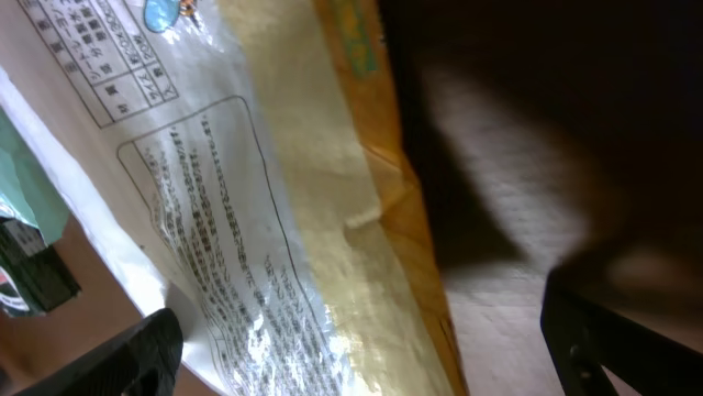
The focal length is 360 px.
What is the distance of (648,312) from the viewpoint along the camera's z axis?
8.8 cm

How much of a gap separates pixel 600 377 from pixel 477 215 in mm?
43

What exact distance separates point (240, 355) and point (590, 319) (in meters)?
0.09

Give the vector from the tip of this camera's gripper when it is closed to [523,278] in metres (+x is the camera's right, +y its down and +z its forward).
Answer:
(0.049, -0.012, 0.003)

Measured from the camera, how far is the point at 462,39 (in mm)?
80

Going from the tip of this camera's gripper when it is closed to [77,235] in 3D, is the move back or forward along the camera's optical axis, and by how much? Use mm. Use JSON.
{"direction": "forward", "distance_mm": 117}

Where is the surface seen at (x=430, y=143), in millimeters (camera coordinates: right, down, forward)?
(21, -14, 94)

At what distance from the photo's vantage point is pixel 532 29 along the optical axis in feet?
0.24

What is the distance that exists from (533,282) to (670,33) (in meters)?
0.06

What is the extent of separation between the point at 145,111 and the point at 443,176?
0.08 m

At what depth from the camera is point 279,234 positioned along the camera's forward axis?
0.09m

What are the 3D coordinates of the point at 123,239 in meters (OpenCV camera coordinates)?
(-0.059, 0.011, 0.094)

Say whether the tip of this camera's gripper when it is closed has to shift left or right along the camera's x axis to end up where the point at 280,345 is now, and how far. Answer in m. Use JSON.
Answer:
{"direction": "left", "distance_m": 0.018}

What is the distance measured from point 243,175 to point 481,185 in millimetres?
61

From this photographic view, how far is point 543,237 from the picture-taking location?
0.09m

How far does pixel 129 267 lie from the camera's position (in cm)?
9.7

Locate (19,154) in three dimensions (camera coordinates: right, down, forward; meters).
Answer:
(-0.142, -0.018, 0.152)

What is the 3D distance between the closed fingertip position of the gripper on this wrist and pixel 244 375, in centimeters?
3.3

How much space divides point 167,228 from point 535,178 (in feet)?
0.30

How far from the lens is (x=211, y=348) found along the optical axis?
97mm

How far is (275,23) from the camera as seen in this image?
3.10 inches

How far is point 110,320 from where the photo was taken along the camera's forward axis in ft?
0.81
